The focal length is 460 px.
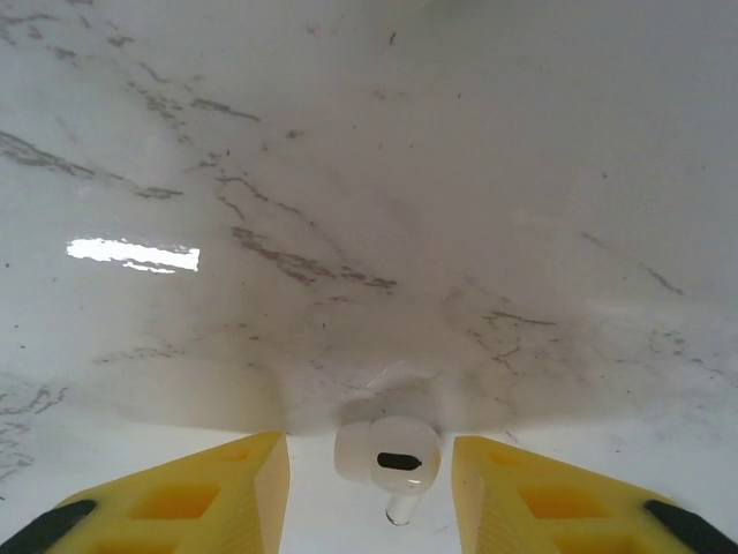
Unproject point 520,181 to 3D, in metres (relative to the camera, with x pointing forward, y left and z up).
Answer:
(0.073, -0.024, 0.016)

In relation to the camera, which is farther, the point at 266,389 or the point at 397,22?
the point at 266,389

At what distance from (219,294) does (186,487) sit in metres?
0.03

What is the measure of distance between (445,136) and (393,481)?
0.216 feet

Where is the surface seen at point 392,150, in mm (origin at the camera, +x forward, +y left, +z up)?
(70, -4, 20)

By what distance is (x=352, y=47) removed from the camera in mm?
63

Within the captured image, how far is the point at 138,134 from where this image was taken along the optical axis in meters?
0.07

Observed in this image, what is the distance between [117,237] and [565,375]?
89 mm

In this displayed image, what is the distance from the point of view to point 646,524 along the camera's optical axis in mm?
58

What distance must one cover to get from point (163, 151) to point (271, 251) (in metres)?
0.02

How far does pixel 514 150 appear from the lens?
0.232 feet

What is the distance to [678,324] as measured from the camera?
0.287 ft

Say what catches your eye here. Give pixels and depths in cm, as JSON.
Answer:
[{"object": "marble table", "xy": [346, 231], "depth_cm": 7.7}]

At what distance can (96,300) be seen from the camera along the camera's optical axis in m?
0.08

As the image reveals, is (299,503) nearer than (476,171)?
No

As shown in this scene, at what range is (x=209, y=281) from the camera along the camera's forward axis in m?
0.08

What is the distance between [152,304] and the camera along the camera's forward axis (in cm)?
8.3

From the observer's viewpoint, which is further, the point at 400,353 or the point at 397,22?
the point at 400,353
